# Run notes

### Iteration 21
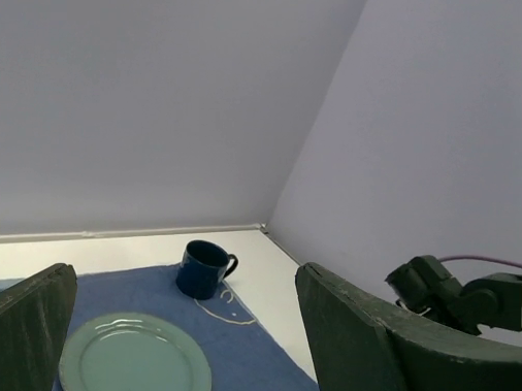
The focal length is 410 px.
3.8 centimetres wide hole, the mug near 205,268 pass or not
No.

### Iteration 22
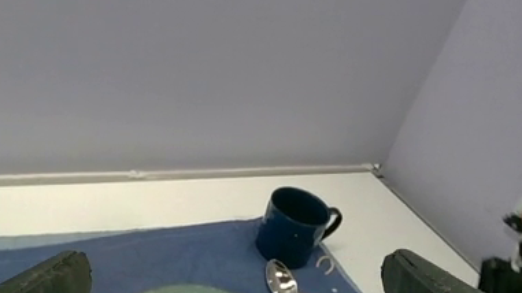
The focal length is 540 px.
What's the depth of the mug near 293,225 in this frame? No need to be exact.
72 centimetres.
